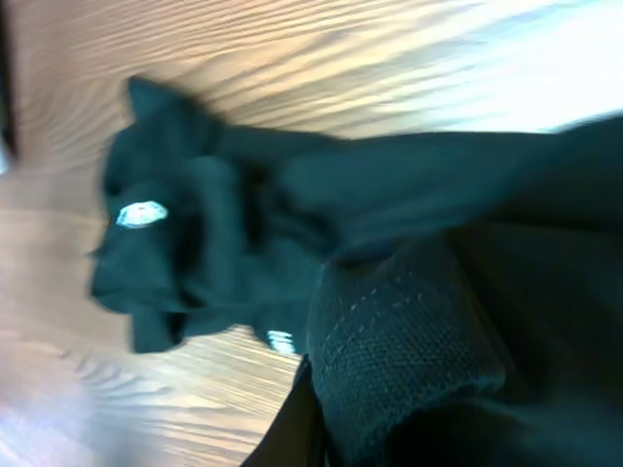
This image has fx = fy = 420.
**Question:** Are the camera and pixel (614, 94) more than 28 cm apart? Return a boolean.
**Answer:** False

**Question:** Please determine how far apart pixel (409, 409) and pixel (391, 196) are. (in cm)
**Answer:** 18.0 cm.

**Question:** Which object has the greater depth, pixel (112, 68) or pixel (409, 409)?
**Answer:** Pixel (112, 68).

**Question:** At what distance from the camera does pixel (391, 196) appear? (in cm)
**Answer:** 23.6 cm.

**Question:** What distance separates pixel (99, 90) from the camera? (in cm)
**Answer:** 39.2 cm.

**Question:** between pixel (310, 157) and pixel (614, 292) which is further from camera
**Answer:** Pixel (310, 157).

